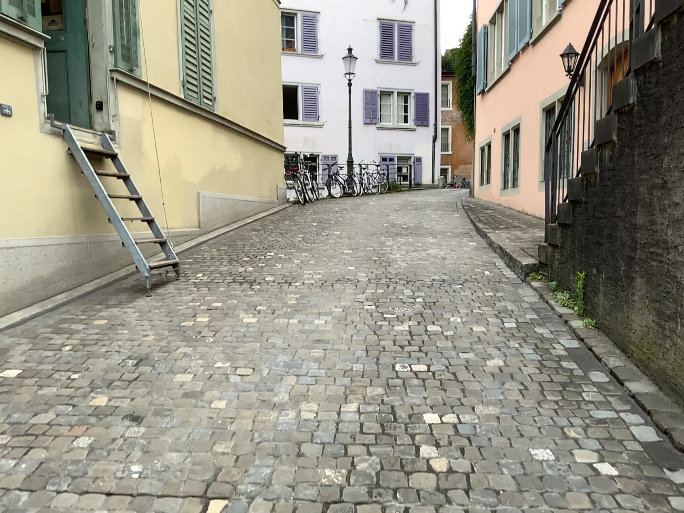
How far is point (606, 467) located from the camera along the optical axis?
2359 mm

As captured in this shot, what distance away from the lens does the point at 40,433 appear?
103 inches

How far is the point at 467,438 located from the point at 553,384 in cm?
80

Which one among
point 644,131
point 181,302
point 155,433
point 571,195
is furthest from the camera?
point 181,302

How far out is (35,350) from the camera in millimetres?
3648

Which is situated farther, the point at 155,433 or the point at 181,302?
the point at 181,302

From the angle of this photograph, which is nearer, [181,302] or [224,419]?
[224,419]

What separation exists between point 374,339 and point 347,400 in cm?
90

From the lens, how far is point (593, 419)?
2744mm

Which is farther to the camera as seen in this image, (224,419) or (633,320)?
(633,320)

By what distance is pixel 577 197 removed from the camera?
4191 mm

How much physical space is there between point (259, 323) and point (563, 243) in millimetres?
2474

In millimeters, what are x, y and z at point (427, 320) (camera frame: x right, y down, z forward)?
(667, 468, 4160)

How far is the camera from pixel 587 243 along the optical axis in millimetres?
3986

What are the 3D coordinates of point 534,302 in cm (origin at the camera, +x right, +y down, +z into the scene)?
(162, 37, 466)

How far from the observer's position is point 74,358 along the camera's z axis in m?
3.47

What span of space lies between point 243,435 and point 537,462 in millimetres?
1284

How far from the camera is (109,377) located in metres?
3.19

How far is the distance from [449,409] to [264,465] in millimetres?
993

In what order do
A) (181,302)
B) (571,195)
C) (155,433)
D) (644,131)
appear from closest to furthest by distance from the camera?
(155,433), (644,131), (571,195), (181,302)

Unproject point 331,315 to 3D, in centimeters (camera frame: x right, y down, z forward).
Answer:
(-4, 44, 430)

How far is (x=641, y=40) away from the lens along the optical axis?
3.12 metres

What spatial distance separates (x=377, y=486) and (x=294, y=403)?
789 millimetres
